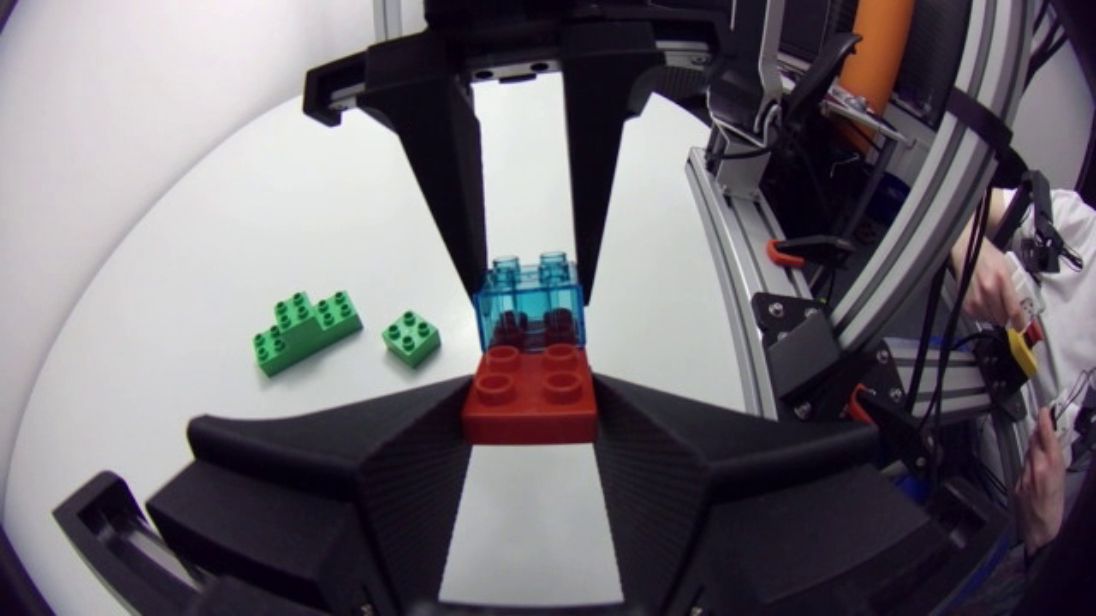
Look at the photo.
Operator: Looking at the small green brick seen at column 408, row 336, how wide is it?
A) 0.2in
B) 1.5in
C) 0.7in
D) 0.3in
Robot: B
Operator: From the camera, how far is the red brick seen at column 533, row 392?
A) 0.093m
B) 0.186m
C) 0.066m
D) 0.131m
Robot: A
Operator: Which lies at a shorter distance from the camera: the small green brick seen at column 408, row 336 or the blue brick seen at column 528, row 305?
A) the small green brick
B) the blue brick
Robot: B
